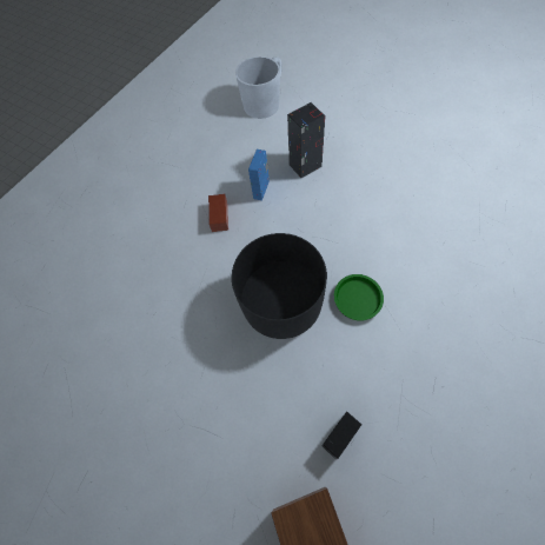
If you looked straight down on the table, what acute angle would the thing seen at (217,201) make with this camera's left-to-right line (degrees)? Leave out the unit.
84
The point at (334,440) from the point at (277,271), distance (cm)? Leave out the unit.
21.6
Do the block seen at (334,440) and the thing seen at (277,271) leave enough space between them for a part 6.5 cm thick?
yes
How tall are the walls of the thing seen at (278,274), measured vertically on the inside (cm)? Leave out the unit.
7.2
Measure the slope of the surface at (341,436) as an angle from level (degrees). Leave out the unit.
0
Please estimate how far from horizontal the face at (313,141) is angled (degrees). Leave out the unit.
90
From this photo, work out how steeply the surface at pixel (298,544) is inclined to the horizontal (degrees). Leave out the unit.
0
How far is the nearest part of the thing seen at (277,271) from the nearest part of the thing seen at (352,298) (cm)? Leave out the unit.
1.4
